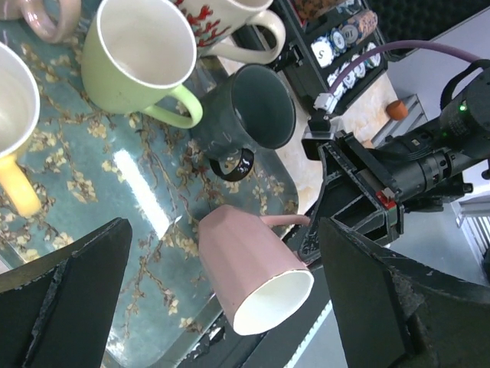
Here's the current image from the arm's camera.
Operator: Would a small move of the gripper to the camera's right take it farther from the mug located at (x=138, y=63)?
Robot: yes
Operator: Which way should the mug slide to reach the nearer side edge of the photo, right or left?
Robot: left
Operator: Was the camera aimed too far right to have the teal floral tray located at (x=113, y=166) centred?
Robot: yes
Operator: Assuming x increases rightward, does the teal floral tray located at (x=113, y=166) have a smaller x-coordinate than the image's centre pixel?
Robot: yes
